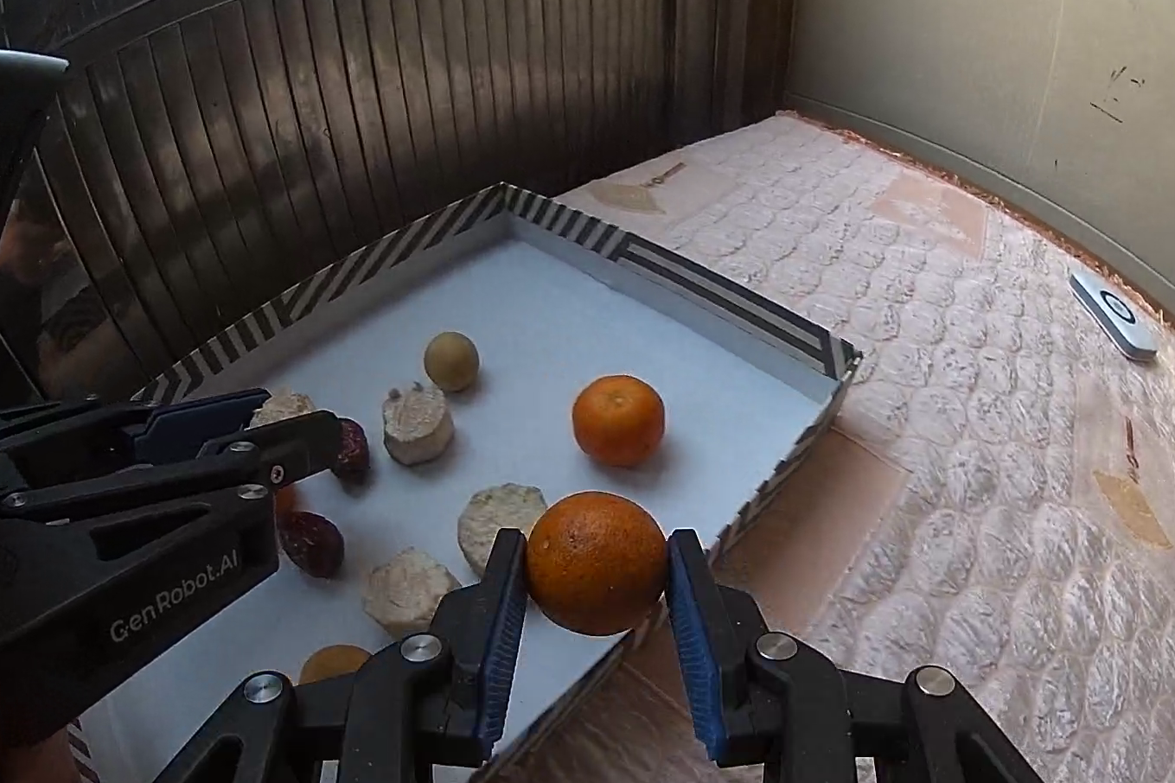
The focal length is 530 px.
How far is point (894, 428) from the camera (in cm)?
21.3
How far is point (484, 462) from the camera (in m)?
0.204
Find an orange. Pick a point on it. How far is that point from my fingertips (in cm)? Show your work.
Where the fingertips would meet: pixel (590, 559), depth ≈ 12.9 cm
Orange: pixel (598, 552), depth ≈ 10.5 cm
Forward = object depth - fingertip depth = 10.5 - 12.9 = -2.4 cm
Right of the fingertips ≈ 0.2 cm
Down from the fingertips ≈ -0.8 cm
Distance = sqrt(forward^2 + right^2 + down^2) = sqrt((-2.4)^2 + 0.2^2 + (-0.8)^2) = 2.5 cm
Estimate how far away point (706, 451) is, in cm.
20.6
